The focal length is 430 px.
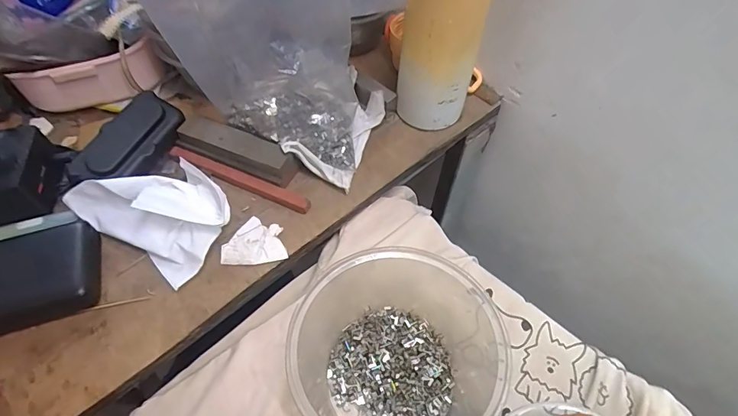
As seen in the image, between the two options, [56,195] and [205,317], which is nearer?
[205,317]

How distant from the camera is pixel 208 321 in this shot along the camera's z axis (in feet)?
1.109

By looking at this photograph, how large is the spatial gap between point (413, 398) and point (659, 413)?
0.182 meters

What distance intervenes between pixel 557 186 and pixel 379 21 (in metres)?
0.280

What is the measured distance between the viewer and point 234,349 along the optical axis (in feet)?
1.134

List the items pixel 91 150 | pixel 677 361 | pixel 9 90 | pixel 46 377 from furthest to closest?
pixel 677 361 → pixel 9 90 → pixel 91 150 → pixel 46 377

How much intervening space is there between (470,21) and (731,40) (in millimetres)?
175

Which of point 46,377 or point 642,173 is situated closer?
point 46,377

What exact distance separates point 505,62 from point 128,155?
1.230 ft

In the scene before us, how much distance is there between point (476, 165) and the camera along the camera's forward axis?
1.812ft

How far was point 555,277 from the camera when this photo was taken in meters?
0.599

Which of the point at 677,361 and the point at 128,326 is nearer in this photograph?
the point at 128,326

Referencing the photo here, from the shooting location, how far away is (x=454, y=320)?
1.183 feet

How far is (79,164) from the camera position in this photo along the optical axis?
36.1 cm

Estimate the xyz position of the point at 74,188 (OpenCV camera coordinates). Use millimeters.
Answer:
(-246, -16, 357)

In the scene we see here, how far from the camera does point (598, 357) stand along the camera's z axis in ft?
1.154

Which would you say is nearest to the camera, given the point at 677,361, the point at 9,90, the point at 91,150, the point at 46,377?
the point at 46,377

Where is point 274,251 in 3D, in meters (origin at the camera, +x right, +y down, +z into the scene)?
(-0.080, 0.037, 0.362)

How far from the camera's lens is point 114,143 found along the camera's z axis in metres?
0.370

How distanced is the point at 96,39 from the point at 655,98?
0.509m

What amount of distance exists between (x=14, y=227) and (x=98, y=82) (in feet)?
0.512

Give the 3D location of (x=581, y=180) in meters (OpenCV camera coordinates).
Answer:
(0.232, -0.030, 0.466)

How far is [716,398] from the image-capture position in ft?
1.616
